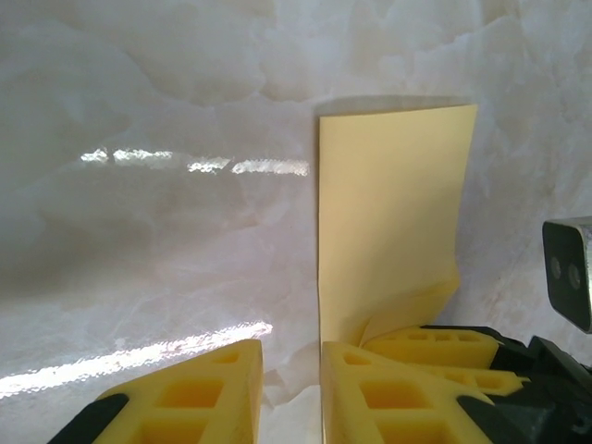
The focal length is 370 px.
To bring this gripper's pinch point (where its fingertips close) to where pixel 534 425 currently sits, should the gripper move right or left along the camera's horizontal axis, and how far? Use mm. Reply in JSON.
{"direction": "right", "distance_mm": 74}

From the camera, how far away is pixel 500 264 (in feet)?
0.790

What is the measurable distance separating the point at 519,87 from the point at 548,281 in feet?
0.371

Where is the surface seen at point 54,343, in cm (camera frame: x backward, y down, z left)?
(-10.4, 3.4, 6.8)

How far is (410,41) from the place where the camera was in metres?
0.149

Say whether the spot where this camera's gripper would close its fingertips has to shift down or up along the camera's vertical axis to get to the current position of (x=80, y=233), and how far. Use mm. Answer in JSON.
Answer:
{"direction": "up", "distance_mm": 32}

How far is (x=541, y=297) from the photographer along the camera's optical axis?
294mm

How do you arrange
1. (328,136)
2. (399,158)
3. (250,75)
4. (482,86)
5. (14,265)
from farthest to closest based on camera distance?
(482,86) > (399,158) > (328,136) > (250,75) > (14,265)

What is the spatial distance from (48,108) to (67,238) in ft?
0.112

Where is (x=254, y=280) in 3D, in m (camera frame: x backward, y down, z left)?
(-0.137, 0.021, 0.013)

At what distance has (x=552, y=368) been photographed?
0.451ft

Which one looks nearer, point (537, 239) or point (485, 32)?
point (485, 32)

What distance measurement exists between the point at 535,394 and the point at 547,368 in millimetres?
34

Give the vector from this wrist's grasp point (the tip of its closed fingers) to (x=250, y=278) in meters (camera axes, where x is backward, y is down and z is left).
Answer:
(-0.042, -0.014, 0.016)

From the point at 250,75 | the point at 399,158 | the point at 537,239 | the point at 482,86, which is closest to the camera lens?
the point at 250,75

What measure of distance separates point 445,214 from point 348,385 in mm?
148

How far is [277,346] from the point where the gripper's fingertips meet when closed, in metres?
0.060

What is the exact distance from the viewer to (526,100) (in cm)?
20.9

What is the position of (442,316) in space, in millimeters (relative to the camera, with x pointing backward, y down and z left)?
(-217, 55, -91)

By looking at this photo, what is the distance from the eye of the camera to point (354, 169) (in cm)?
15.0

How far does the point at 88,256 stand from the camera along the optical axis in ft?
0.340

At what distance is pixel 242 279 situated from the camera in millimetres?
134

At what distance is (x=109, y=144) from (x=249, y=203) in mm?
47

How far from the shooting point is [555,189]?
0.848ft

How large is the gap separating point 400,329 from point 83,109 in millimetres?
164

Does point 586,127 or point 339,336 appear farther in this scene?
point 586,127
